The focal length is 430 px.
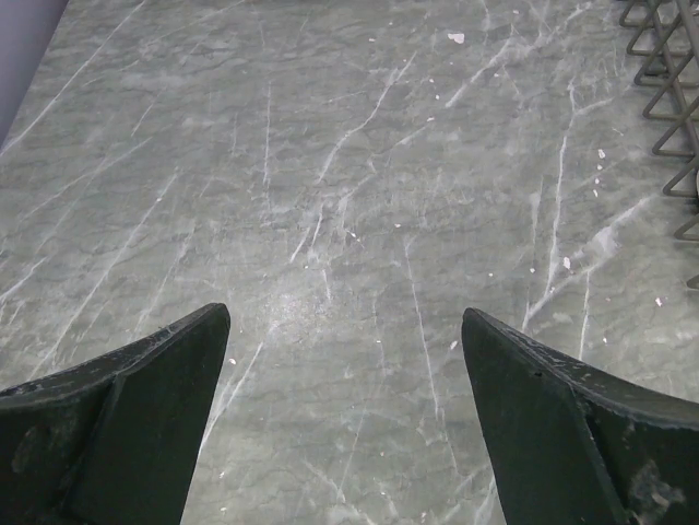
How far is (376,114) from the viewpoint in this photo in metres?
0.288

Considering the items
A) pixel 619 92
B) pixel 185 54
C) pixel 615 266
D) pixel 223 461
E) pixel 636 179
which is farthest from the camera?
pixel 185 54

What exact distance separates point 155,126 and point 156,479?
10.36 inches

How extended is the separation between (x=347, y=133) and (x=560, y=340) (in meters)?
0.178

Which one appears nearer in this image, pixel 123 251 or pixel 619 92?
pixel 123 251

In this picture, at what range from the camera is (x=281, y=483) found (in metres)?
0.199

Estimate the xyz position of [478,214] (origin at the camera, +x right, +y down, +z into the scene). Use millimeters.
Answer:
(77, -30, 251)

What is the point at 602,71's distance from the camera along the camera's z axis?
0.958 ft

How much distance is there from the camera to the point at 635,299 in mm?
224

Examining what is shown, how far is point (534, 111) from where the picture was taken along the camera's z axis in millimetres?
281

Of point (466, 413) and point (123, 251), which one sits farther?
point (123, 251)

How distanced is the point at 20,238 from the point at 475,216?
28.1 cm

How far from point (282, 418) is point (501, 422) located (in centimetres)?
12.5

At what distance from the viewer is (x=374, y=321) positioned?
0.229 m

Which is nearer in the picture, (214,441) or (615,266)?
(214,441)

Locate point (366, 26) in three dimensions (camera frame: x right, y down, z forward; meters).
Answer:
(0.014, -0.183, 0.325)

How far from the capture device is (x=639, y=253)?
9.24 inches

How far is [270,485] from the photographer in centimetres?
19.9

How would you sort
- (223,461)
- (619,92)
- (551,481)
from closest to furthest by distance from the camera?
(551,481), (223,461), (619,92)

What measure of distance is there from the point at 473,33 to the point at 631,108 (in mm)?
122

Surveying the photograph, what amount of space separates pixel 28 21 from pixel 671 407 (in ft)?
1.635

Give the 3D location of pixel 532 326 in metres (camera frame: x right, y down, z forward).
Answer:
(0.096, 0.032, 0.222)

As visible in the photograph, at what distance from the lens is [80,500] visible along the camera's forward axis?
0.232 feet
